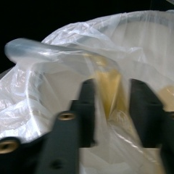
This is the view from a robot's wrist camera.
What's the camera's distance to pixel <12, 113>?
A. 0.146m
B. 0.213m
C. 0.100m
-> A
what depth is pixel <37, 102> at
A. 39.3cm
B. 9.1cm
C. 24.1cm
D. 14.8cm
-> D
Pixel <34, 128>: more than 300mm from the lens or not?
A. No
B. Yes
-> A
